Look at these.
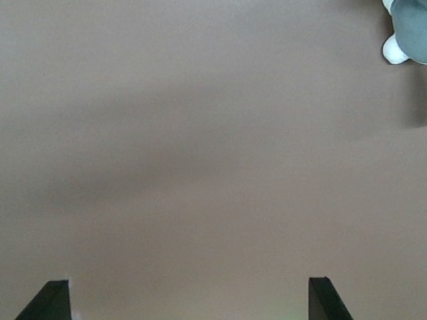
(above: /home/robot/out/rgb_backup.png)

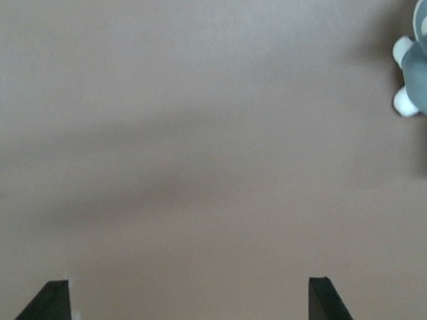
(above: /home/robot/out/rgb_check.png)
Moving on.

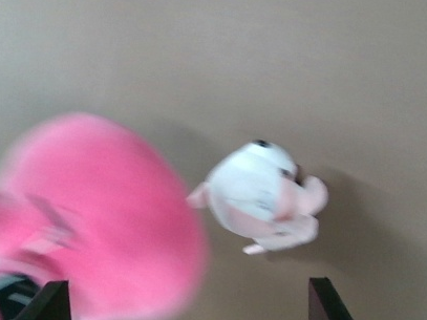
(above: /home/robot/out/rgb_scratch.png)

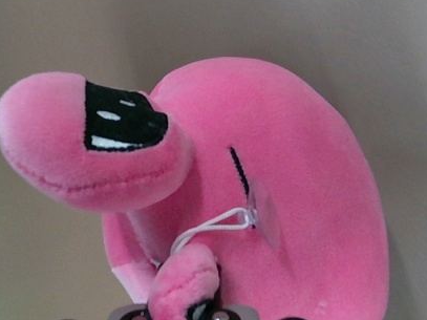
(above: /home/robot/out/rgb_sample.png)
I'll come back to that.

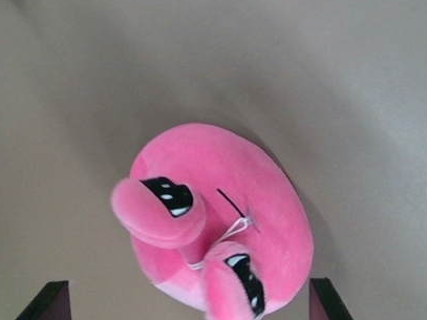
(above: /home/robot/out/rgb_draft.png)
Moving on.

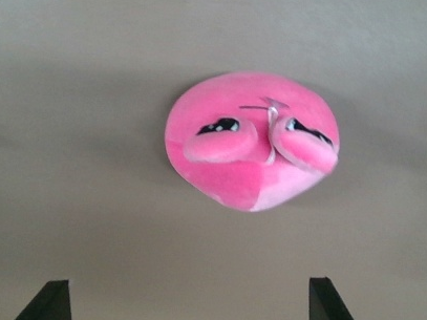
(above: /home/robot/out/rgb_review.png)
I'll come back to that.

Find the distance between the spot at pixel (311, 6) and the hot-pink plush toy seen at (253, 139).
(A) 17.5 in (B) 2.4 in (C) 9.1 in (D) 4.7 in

C

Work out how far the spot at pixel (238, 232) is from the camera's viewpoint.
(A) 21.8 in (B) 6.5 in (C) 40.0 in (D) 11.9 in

A

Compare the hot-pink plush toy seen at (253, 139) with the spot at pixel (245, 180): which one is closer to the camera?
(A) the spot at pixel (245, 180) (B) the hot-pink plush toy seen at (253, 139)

B

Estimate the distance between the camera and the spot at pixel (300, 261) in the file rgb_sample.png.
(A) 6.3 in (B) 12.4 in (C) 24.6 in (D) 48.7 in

A

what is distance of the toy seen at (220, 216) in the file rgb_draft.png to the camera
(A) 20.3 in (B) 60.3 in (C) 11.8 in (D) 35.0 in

C

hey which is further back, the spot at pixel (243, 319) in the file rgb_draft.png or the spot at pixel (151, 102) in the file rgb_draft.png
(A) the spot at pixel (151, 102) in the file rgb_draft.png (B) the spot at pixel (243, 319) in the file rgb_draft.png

A

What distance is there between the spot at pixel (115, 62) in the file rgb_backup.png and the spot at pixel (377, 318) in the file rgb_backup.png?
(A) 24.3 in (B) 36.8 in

A

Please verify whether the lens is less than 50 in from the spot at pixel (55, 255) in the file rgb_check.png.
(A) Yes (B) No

A

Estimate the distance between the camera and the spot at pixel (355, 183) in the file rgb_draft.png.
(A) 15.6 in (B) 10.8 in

A

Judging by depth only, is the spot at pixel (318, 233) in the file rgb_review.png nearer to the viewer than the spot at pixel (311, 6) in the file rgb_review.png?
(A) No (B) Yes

A

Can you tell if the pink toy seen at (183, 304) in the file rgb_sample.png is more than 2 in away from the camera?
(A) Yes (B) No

A

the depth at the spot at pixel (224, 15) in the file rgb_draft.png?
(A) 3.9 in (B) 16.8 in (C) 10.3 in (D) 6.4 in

B

